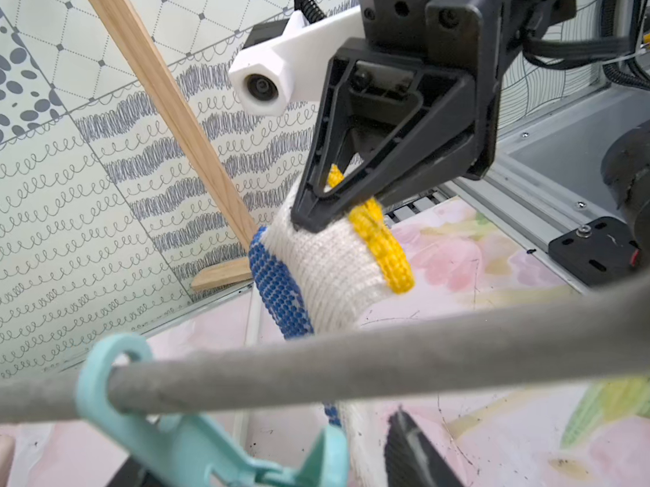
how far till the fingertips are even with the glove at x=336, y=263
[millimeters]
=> Approximately 53 mm.
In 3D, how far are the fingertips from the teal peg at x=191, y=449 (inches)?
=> The gap is 1.1 in.
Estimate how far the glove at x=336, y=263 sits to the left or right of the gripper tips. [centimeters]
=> I'd say 1.9 cm to the right.
